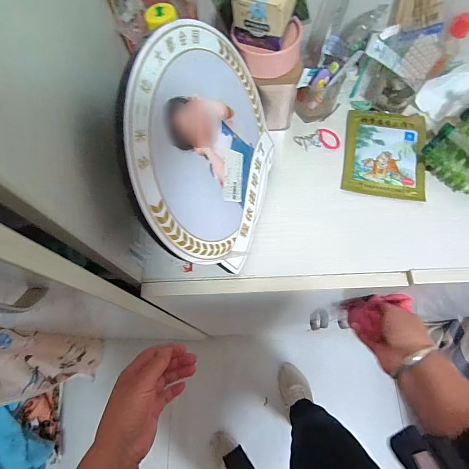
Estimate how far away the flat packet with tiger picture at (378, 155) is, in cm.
46.9
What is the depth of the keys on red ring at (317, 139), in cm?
48.2
